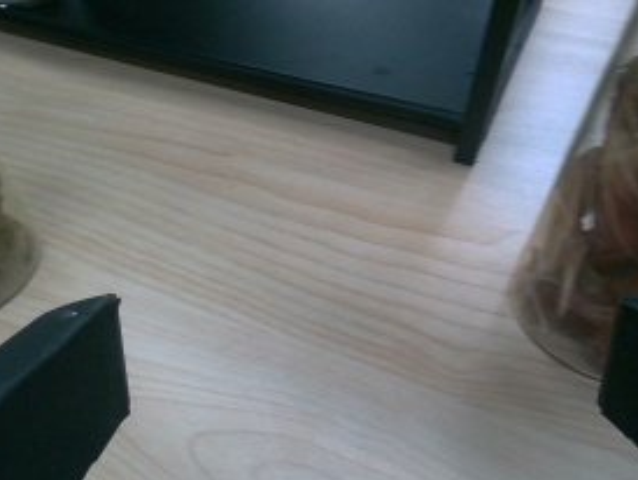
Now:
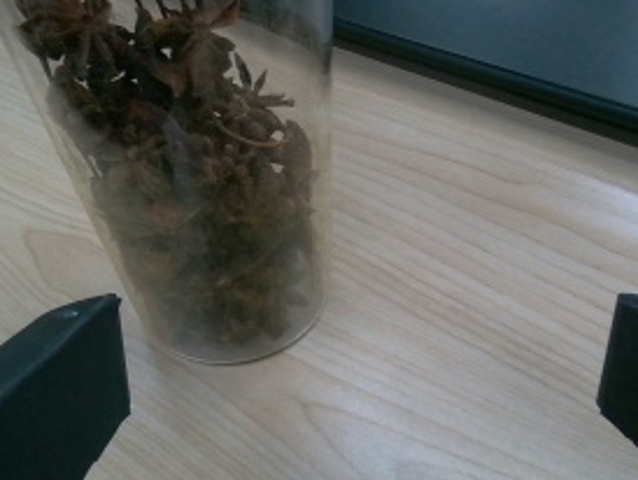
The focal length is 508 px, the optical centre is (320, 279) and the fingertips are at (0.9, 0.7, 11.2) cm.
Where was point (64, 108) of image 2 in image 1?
out of view
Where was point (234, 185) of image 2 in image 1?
out of view
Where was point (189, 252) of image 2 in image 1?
out of view
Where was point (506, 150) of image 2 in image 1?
[223, 129]
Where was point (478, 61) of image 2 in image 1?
[181, 52]
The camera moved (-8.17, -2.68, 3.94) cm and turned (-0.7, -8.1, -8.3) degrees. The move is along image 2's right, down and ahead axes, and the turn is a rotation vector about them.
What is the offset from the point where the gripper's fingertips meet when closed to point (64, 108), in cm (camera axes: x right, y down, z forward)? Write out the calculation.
Match in image 1: out of view, so can't triangulate
Depth by eye: about 10.1 cm
Right of the camera = (x - centre x) * depth / focal length = (64 - 320) * 10.1 / 508 = -5.1 cm
Down from the camera = (y - centre y) * depth / focal length = (108 - 279) * 10.1 / 508 = -3.4 cm
Offset = (right, down, depth) - fingertips = (-5.1, -3.4, 10.1) - (0.9, 0.7, 11.2) = (-6.0, -4.1, -1.1) cm
Between the fingers? no
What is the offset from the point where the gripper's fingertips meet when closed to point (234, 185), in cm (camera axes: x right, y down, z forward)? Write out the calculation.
Match in image 1: out of view, so can't triangulate
Depth by eye: about 11.4 cm
Right of the camera = (x - centre x) * depth / focal length = (234 - 320) * 11.4 / 508 = -1.9 cm
Down from the camera = (y - centre y) * depth / focal length = (185 - 279) * 11.4 / 508 = -2.1 cm
Offset = (right, down, depth) - fingertips = (-1.9, -2.1, 11.4) - (0.9, 0.7, 11.2) = (-2.8, -2.8, 0.2) cm
Between the fingers? no
